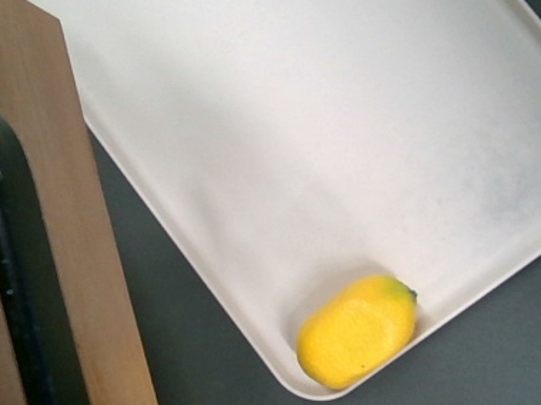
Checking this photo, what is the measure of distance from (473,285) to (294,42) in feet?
0.654

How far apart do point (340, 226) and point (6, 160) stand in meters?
0.271

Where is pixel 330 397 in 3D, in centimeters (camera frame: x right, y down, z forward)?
(4.1, 13.2, 36.4)

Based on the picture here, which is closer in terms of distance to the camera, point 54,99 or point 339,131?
point 54,99

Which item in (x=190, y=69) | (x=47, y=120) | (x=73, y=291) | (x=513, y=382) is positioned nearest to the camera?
(x=73, y=291)

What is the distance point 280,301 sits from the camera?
0.377 meters

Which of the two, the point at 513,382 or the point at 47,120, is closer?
the point at 47,120

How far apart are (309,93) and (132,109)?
0.127m

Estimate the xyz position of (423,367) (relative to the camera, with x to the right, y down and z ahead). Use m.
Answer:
(0.102, 0.110, 0.358)

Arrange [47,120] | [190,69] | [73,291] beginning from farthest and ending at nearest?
[190,69]
[47,120]
[73,291]

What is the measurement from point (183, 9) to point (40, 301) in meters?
0.316

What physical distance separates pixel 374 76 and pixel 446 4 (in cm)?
6.3

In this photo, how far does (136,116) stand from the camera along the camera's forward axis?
0.398 meters

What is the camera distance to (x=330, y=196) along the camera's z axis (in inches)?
14.51

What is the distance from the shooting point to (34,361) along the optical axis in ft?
0.363

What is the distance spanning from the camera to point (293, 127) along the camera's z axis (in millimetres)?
374

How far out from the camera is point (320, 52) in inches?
14.55

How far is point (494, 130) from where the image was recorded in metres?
0.345

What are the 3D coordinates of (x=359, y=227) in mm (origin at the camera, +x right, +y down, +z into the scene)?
(59, 17, 365)

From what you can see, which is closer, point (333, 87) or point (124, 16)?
point (333, 87)

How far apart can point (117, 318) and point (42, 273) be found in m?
0.094

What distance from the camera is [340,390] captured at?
365 mm

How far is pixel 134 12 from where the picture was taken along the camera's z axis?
15.67 inches
